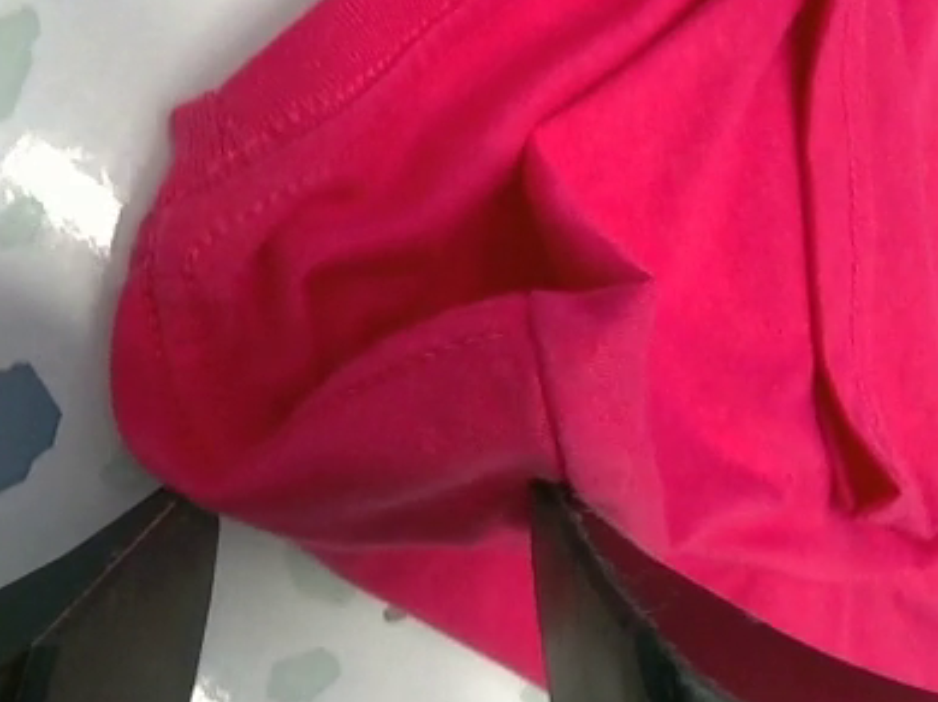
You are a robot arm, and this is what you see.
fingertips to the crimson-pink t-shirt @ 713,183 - 10 cm.
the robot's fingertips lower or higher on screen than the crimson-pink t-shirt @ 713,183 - Lower.
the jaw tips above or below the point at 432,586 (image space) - Above.
